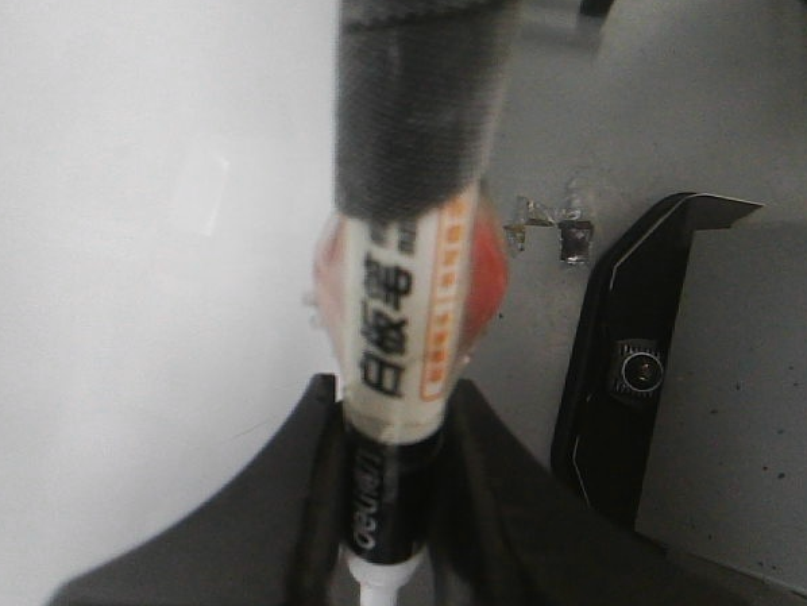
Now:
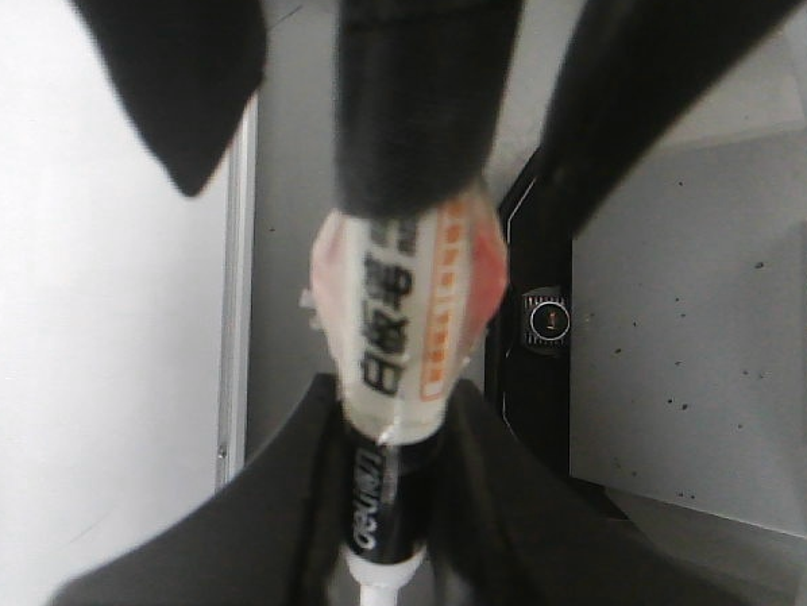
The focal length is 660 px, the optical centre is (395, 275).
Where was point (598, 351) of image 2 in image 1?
[690, 409]
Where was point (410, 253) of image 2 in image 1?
moved
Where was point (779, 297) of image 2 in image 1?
out of view
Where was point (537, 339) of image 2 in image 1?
[625, 388]
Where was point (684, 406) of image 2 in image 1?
[781, 476]
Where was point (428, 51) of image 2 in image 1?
moved
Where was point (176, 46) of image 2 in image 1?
moved
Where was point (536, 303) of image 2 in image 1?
[630, 352]
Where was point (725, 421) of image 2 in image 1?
out of view
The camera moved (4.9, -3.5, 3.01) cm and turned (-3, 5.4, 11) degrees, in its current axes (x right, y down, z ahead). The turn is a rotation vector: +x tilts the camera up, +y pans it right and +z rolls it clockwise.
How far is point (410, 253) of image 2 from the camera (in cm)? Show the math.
Same point in image 1: it moved, so can't triangulate
Estimated depth ≈ 7.9 cm
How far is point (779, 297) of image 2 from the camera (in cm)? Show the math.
Same point in image 1: out of view, so can't triangulate
Estimated depth ≈ 49.2 cm
